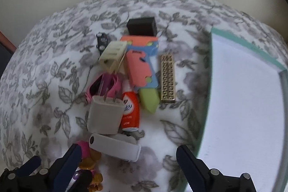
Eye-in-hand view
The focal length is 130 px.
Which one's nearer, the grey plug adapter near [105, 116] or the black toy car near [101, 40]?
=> the grey plug adapter
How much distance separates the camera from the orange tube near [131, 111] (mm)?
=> ~167 millimetres
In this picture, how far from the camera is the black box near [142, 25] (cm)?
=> ~19.4 centimetres
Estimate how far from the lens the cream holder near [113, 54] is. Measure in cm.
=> ~16.9 centimetres
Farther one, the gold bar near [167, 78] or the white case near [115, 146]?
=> the gold bar
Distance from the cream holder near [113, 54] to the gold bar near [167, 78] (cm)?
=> ~8.5 centimetres
